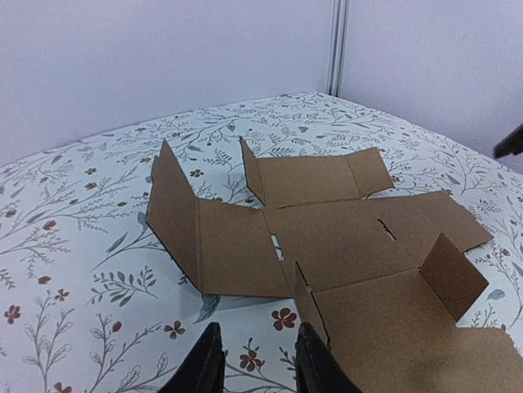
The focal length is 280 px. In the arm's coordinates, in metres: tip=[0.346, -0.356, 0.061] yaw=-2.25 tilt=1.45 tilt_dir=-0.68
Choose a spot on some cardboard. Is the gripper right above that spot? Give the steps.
Cardboard: at (377, 272)
Where the gripper would land: (254, 386)
Gap right in the picture ≈ 0.093 m
Gap up in the picture ≈ 0.084 m
Picture right, in the arm's axes = (cos(yaw), sin(yaw)) = (cos(-2.25), sin(-2.25)) = (-0.628, -0.778)
Picture up, in the arm's axes = (-sin(yaw), cos(yaw)) = (0.778, -0.628)
Move = gap right * picture right + gap up * picture up = 0.093 * (-0.628, -0.778) + 0.084 * (0.778, -0.628) = (0.007, -0.125) m
Goal = tip + move = (0.346, -0.356) + (0.007, -0.125) = (0.353, -0.481) m
Distance to move = sqrt(0.007^2 + (-0.125)^2) = 0.125 m
Lined up (within 0.02 m)? 0.125 >= 0.02, so no
